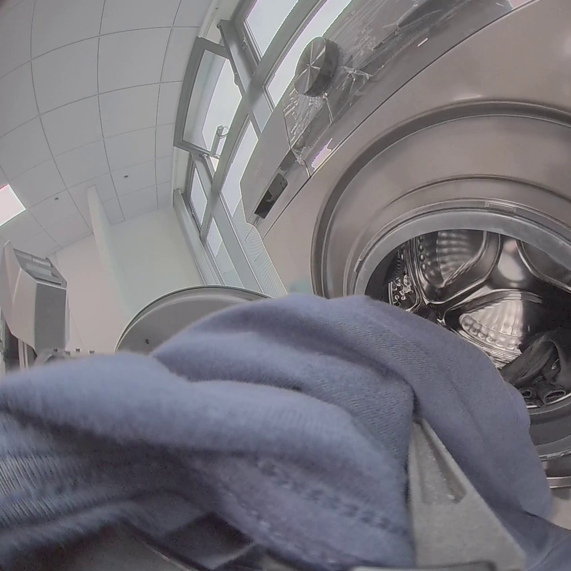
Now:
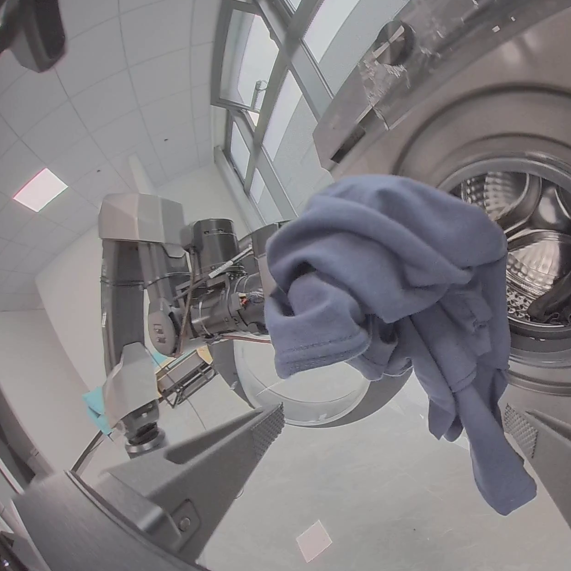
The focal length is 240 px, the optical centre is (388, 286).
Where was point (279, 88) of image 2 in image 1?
[240, 137]
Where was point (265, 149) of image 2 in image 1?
[223, 197]
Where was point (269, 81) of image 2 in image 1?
[230, 128]
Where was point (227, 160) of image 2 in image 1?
[185, 204]
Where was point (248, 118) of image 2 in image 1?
[209, 163]
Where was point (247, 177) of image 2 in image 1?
[204, 225]
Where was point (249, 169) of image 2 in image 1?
[206, 217]
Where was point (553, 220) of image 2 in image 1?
[516, 277]
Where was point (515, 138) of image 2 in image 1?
[470, 181]
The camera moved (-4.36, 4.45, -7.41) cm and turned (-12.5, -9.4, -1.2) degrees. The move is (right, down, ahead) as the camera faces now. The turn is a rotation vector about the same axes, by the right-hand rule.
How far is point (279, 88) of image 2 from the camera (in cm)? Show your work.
In image 1: (240, 137)
Lens distortion: too large to triangulate
Depth: about 140.8 cm
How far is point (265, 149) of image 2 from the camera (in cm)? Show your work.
In image 1: (223, 197)
Lens distortion: too large to triangulate
Depth: about 219.1 cm
